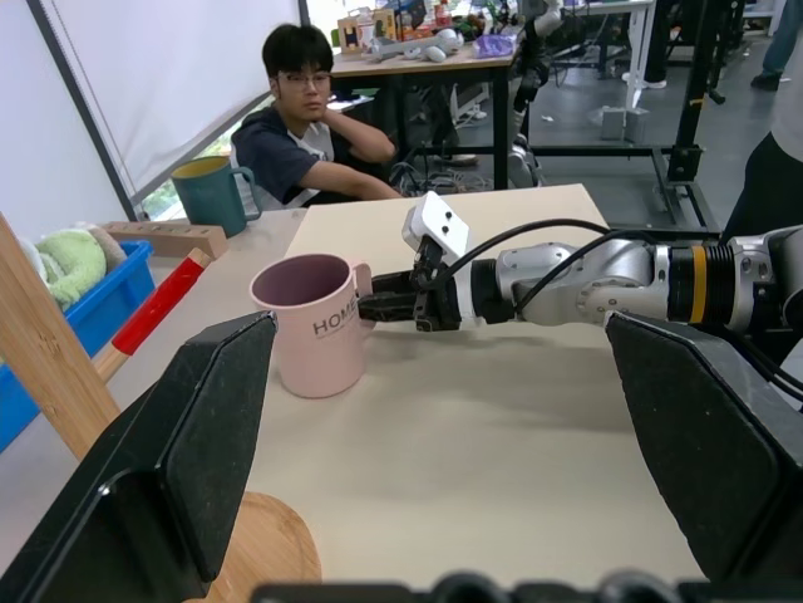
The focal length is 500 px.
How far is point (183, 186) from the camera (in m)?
0.773
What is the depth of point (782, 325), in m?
0.338
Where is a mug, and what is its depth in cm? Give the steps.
Location: (314, 357)
Edge pixels: (300, 256), (348, 387)
Size in the image = √((348 - 300)² + (387 - 256)²) = 140 px
True size ≈ 12.2 cm
Distance from the camera = focal length · true size / size in the image = 500 · 12.2 / 140 = 43.6 cm
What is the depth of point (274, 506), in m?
0.316
